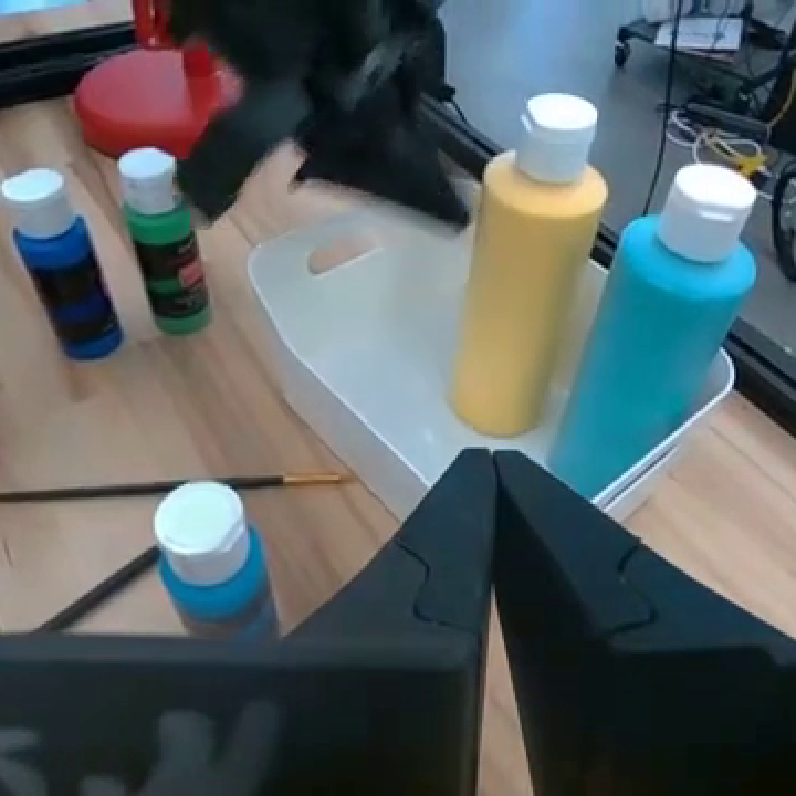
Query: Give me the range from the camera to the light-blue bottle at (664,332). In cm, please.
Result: Around 25.9 cm
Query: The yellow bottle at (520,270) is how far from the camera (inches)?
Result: Around 11.5 in
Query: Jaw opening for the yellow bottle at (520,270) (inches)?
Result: Around 1.8 in
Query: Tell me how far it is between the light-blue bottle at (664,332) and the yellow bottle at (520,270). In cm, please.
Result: Around 6.5 cm
